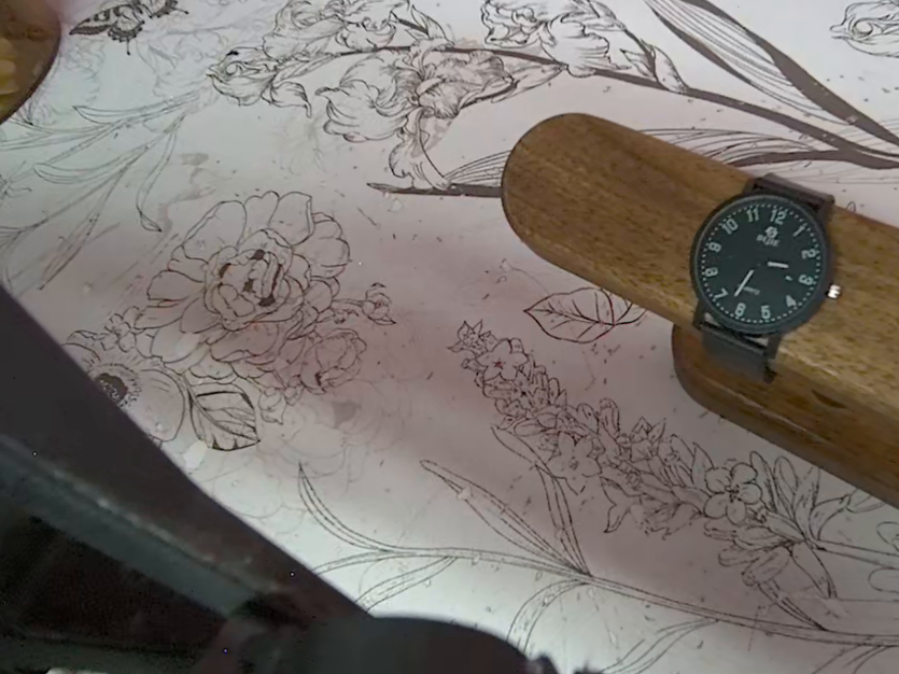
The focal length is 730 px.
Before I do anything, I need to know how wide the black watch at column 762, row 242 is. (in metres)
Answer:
0.039 meters
